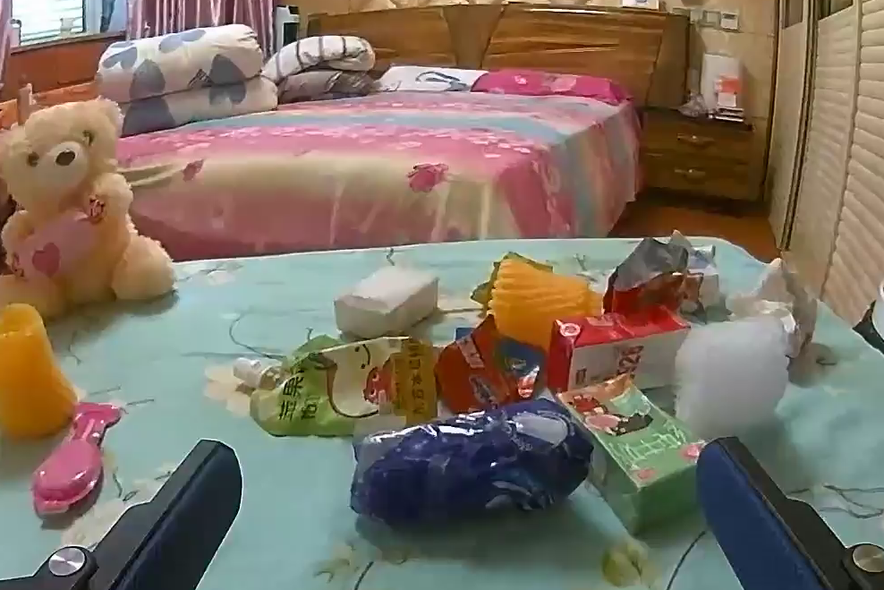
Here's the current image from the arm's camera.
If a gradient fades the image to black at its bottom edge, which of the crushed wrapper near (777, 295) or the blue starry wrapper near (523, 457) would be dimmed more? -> The blue starry wrapper.
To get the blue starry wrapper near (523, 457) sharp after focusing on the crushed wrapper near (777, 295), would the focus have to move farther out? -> No.
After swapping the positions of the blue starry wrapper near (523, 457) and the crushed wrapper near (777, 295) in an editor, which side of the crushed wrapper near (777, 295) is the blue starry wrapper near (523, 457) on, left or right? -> Right.
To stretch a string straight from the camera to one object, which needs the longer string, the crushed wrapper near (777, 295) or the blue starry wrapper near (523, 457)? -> The crushed wrapper.
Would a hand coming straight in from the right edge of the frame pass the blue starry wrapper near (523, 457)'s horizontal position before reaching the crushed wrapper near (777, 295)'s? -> No.
